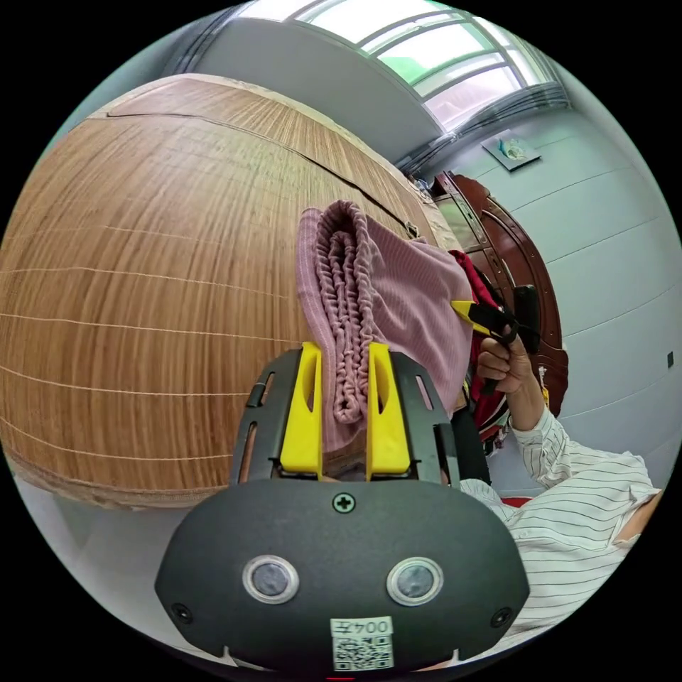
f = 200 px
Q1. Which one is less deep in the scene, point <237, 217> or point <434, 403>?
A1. point <434, 403>

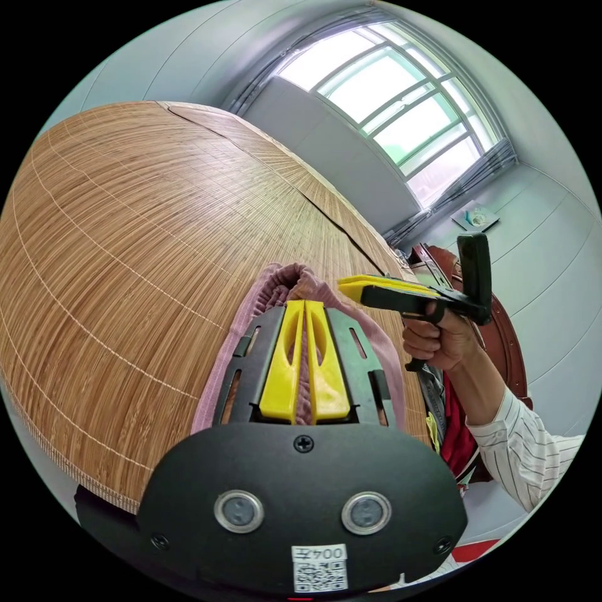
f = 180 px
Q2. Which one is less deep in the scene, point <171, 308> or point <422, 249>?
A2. point <171, 308>

